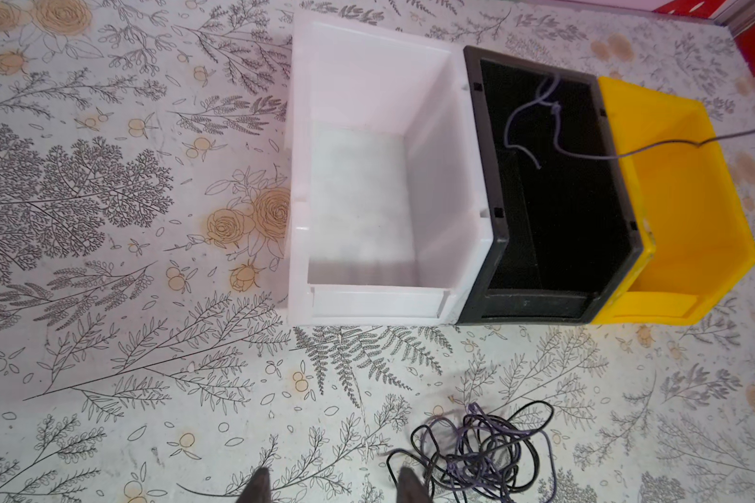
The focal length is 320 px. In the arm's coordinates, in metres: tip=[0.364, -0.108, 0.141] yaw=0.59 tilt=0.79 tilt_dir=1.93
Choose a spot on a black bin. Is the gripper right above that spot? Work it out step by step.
Black bin: at (577, 222)
Where the gripper would land: (297, 435)
Error right in the picture: about 0.209 m
Error up in the picture: about 0.144 m
Picture right, in the arm's axes = (cos(yaw), sin(yaw)) = (cos(0.59), sin(0.59)) = (0.831, 0.556)
Picture up, in the arm's axes = (-sin(yaw), cos(yaw)) = (-0.556, 0.831)
Move = error right * picture right + error up * picture up = 0.209 * (0.831, 0.556) + 0.144 * (-0.556, 0.831) = (0.094, 0.236) m
New position = tip + move = (0.364, -0.108) + (0.094, 0.236) = (0.458, 0.128) m
Distance to move = sqrt(0.094^2 + 0.236^2) = 0.254 m
Lined up (within 0.02 m)? 0.254 >= 0.02, so no
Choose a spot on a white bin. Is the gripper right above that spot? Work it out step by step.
White bin: at (388, 64)
Where the gripper would land: (297, 435)
Error right in the picture: about 0.051 m
Error up in the picture: about 0.236 m
Picture right, in the arm's axes = (cos(yaw), sin(yaw)) = (cos(0.59), sin(0.59)) = (0.831, 0.556)
Picture up, in the arm's axes = (-sin(yaw), cos(yaw)) = (-0.556, 0.831)
Move = error right * picture right + error up * picture up = 0.051 * (0.831, 0.556) + 0.236 * (-0.556, 0.831) = (-0.089, 0.224) m
New position = tip + move = (0.364, -0.108) + (-0.089, 0.224) = (0.275, 0.116) m
Distance to move = sqrt((-0.089)^2 + 0.224^2) = 0.241 m
Lined up (within 0.02 m)? 0.241 >= 0.02, so no
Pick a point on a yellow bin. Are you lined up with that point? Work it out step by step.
Yellow bin: at (686, 209)
Where the gripper would land: (297, 435)
Error right in the picture: about 0.327 m
Error up in the picture: about 0.169 m
Picture right, in the arm's axes = (cos(yaw), sin(yaw)) = (cos(0.59), sin(0.59)) = (0.831, 0.556)
Picture up, in the arm's axes = (-sin(yaw), cos(yaw)) = (-0.556, 0.831)
Move = error right * picture right + error up * picture up = 0.327 * (0.831, 0.556) + 0.169 * (-0.556, 0.831) = (0.178, 0.322) m
New position = tip + move = (0.364, -0.108) + (0.178, 0.322) = (0.542, 0.214) m
Distance to move = sqrt(0.178^2 + 0.322^2) = 0.368 m
Lined up (within 0.02 m)? 0.368 >= 0.02, so no
